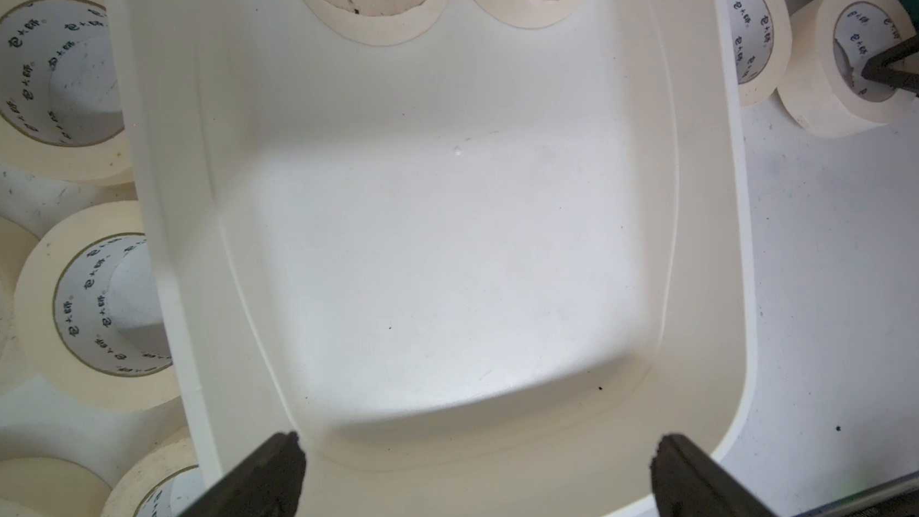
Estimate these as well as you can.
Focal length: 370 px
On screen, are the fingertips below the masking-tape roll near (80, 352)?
Yep
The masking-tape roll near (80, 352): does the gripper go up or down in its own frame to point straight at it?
Down
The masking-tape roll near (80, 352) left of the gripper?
Yep
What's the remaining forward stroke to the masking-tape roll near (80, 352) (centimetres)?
Approx. 10.4 cm
